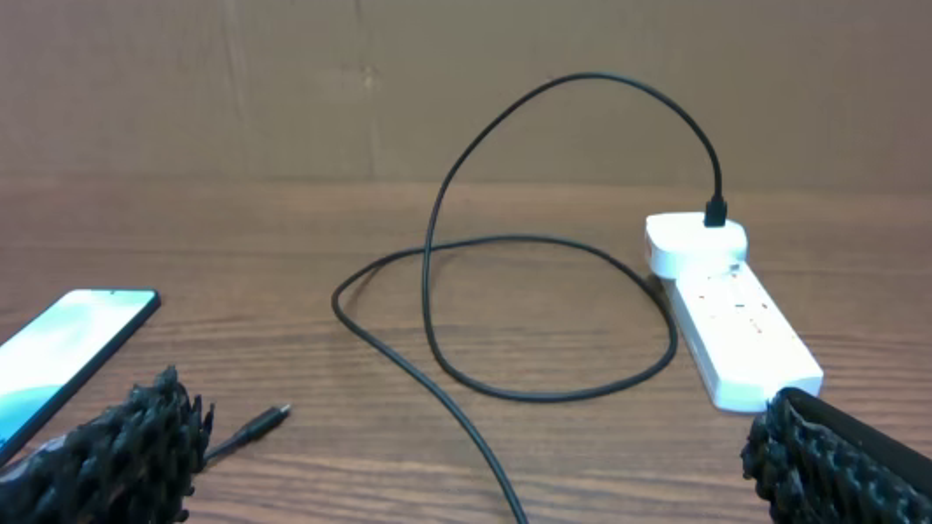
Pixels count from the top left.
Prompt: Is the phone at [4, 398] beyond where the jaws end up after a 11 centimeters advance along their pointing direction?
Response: yes

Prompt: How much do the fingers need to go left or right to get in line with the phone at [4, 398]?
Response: Estimate: 29.3 centimeters to the left.

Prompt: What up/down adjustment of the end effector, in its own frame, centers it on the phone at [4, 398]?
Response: It's 17.3 centimeters down in the gripper's frame.

